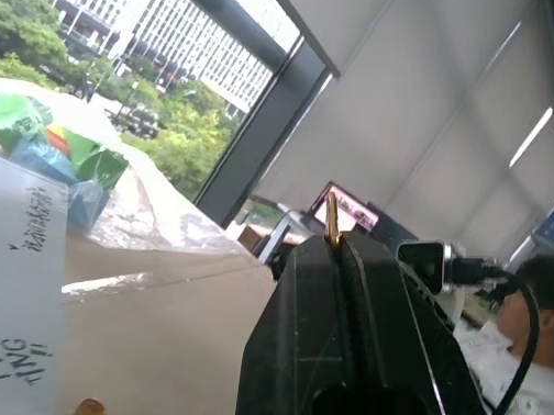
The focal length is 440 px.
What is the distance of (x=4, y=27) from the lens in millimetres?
1122

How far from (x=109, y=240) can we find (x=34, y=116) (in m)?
0.178

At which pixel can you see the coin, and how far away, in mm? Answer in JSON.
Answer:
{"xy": [332, 220], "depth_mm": 101}

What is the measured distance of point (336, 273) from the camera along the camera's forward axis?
7.5 cm

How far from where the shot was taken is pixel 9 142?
0.555m

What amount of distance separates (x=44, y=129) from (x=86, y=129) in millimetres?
47

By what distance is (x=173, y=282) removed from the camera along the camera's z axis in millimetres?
524

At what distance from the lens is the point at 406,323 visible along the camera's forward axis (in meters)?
0.061

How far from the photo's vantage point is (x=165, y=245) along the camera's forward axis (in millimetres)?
602

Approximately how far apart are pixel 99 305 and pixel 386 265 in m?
0.379

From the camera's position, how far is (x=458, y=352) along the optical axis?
0.059 metres

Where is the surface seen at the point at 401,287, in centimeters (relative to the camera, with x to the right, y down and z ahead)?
(2.0, 1.3, 6.7)

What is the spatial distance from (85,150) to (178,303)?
0.209m

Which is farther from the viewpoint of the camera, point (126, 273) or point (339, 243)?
point (126, 273)

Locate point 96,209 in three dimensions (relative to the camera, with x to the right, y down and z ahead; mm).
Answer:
(-212, 2, 516)

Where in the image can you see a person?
[545, 332]

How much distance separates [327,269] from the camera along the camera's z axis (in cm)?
7.5
